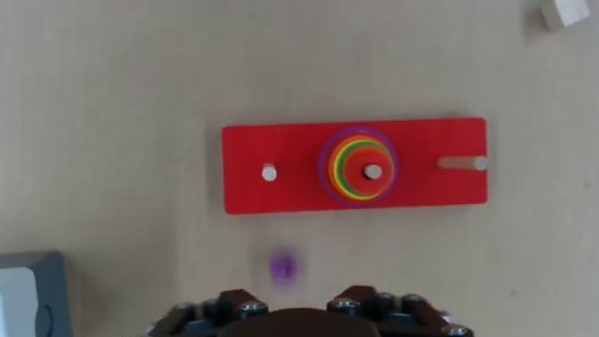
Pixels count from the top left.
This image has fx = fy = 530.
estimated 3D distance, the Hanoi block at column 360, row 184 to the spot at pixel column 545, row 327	19.0cm
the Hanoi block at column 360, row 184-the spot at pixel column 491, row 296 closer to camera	the Hanoi block at column 360, row 184
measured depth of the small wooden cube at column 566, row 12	35.1cm
